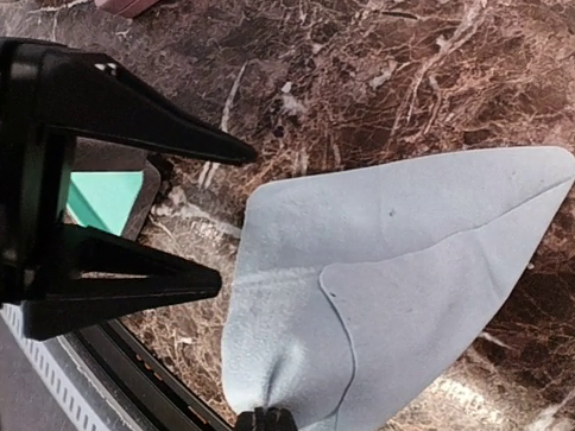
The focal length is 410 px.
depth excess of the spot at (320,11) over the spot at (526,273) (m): 0.047
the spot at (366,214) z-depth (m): 0.165
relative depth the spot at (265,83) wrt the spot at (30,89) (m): 0.110
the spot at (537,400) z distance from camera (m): 0.133
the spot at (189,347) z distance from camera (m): 0.220
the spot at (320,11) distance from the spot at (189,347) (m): 0.195
